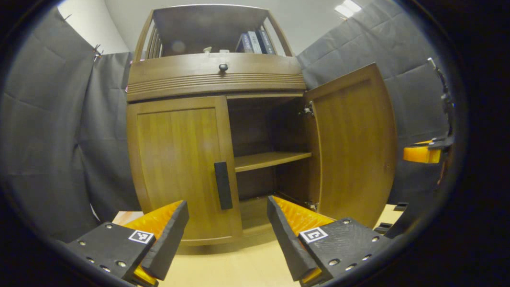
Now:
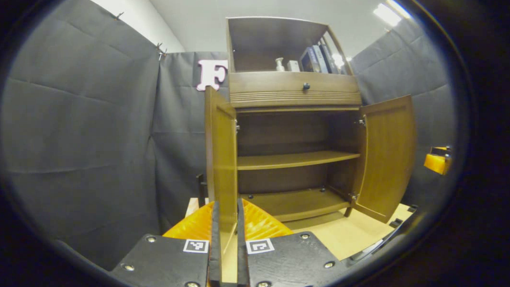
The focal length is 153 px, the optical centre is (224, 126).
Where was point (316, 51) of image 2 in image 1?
[252, 37]
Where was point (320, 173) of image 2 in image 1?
[267, 179]
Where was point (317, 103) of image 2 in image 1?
[240, 89]
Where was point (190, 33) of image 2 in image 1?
[134, 34]
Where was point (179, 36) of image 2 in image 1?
[126, 40]
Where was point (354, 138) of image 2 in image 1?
[302, 133]
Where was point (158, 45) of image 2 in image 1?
[96, 47]
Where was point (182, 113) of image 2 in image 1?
[108, 117]
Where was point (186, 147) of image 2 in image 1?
[112, 156]
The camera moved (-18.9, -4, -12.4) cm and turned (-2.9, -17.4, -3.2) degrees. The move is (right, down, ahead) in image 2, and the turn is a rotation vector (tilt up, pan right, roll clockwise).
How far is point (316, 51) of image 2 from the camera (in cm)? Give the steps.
In image 1: (252, 37)
Lens distortion: too large to triangulate
Depth by eye ≈ 69.7 cm
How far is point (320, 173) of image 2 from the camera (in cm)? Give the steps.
In image 1: (267, 179)
Lens distortion: too large to triangulate
Depth by eye ≈ 83.2 cm
